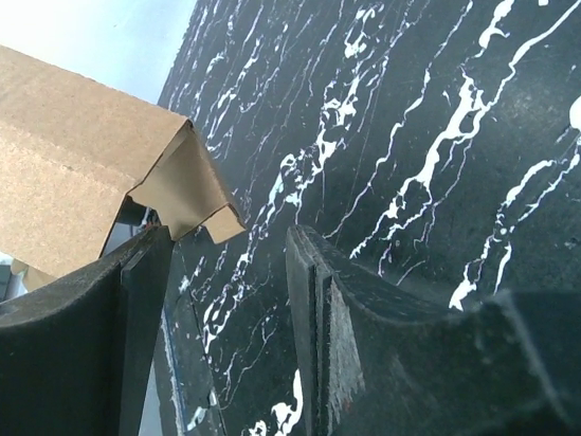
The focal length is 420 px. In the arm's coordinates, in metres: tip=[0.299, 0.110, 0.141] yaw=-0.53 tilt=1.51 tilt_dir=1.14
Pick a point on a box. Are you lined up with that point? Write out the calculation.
Box: at (30, 152)
Spot straight below the gripper: (450, 290)
Error right in the image: about -0.025 m
Error up in the image: about 0.025 m
Image right, in the arm's axes = (cos(yaw), sin(yaw)) = (cos(-0.53), sin(-0.53)) = (0.863, -0.506)
Image up, in the arm's axes = (-sin(yaw), cos(yaw)) = (0.506, 0.863)
Move = error right * image right + error up * image up = -0.025 * (0.863, -0.506) + 0.025 * (0.506, 0.863) = (-0.009, 0.034) m
Target = tip + move = (0.299, 0.110) + (-0.009, 0.034) = (0.290, 0.144) m
Distance to move = sqrt((-0.009)^2 + 0.034^2) = 0.035 m
Lined up (within 0.02 m)? 0.035 >= 0.02, so no
